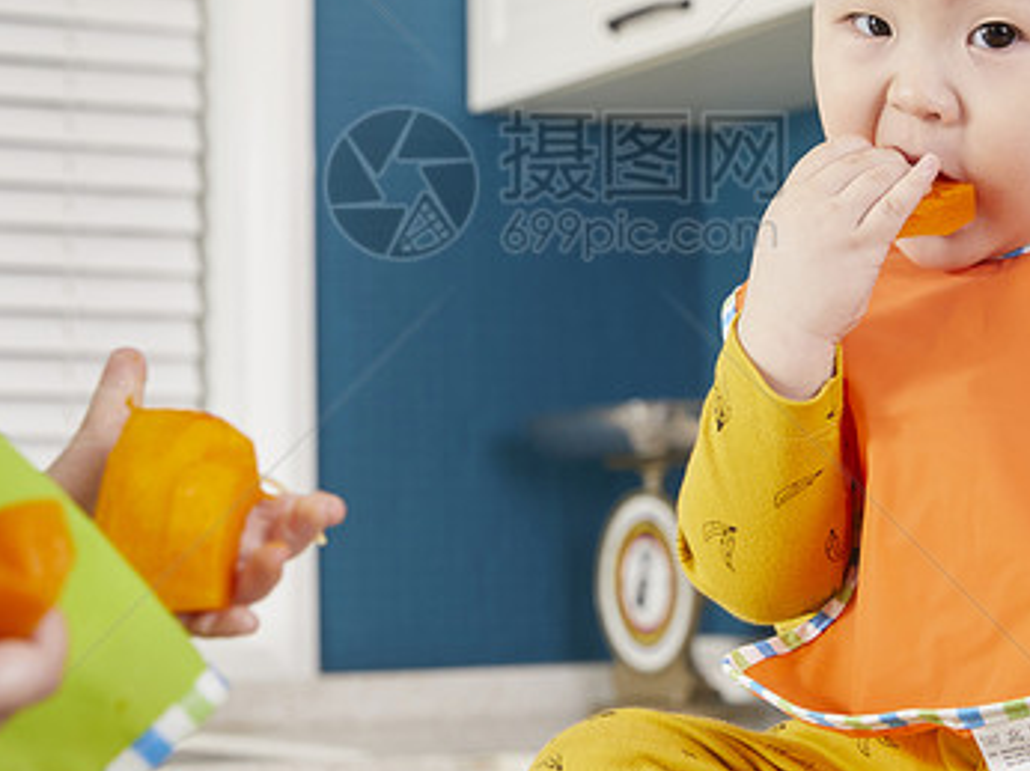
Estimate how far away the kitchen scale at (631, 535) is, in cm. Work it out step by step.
Endpoints: (610, 404), (624, 703)
Physical size ≈ 35.2 cm
Apparent size = √((624 − 610)² + (703 − 404)²) = 299 px
Focal length ≈ 2230 px
Distance from the camera = focal length × physical size ÷ apparent size = 2230 × 35.2 ÷ 299 = 262.5 cm
